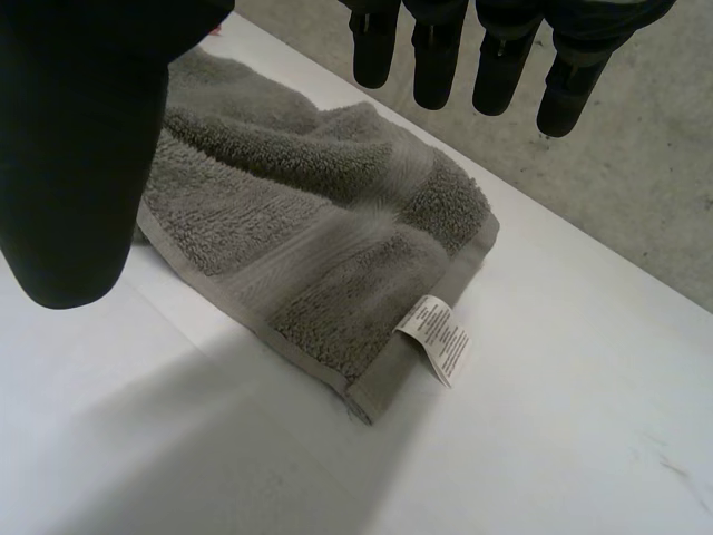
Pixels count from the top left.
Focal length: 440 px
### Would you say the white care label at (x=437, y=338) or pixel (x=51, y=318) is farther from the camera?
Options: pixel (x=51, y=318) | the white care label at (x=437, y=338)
the white care label at (x=437, y=338)

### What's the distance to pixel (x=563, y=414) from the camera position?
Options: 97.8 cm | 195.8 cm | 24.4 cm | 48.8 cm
24.4 cm

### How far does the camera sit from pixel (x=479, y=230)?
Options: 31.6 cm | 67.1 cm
31.6 cm

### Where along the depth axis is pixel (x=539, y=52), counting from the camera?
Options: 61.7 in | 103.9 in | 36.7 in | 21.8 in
21.8 in

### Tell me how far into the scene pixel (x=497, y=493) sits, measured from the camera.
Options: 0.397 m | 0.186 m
0.186 m

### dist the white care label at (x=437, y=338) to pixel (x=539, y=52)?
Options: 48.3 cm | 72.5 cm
48.3 cm

